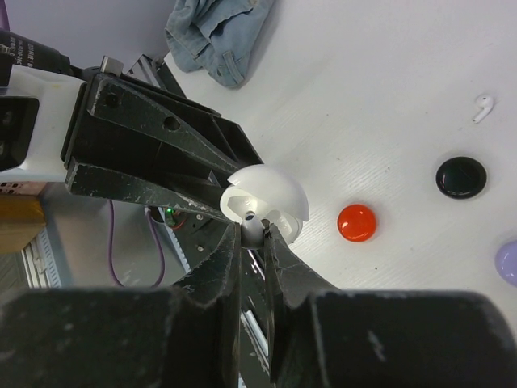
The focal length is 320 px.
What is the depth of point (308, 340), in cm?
3.6
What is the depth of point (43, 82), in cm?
16.6
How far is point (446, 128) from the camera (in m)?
0.378
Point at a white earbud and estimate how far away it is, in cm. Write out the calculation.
Position in the image: (485, 101)
Edge pixels: (482, 120), (486, 94)
Size in pixels = √((486 − 482)² + (120 − 94)²) = 26 px
Actual size ≈ 2.9 cm
Depth = focal length × actual size ÷ size in pixels = 320 × 2.9 ÷ 26 = 35.7 cm
